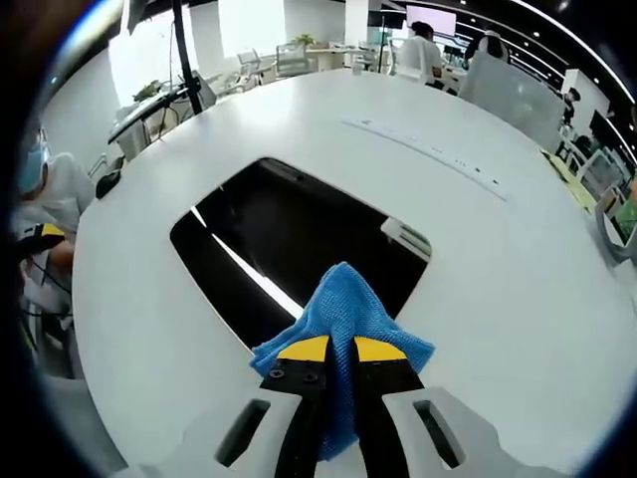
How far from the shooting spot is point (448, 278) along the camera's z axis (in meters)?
0.175

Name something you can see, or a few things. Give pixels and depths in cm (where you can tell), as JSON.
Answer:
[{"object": "mirror", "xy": [299, 239]}, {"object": "blue cleaning cloth", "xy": [343, 309], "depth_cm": 12.2}]

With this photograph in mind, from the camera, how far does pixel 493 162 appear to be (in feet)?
1.004

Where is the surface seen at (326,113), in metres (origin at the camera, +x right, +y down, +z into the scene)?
(-0.006, -0.276, 0.383)

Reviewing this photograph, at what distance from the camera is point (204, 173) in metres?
0.271

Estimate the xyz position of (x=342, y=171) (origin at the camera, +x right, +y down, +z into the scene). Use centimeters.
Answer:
(1.7, -9.2, 25.8)

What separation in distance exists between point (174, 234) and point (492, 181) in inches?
18.69

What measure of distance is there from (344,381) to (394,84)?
2.924ft

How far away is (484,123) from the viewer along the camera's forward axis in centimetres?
45.6

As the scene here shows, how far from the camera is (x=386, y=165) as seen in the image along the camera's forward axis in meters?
0.269

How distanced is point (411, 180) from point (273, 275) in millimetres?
205

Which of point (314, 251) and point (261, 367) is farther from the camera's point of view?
point (314, 251)

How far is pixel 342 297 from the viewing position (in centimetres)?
12.6

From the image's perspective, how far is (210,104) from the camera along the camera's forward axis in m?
1.291

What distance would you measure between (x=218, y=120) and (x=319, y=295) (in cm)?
51.7

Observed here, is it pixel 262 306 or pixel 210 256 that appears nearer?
pixel 262 306

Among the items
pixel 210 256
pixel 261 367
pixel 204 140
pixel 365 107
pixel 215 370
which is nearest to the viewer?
pixel 261 367

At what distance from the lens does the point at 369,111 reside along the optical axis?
39.5cm
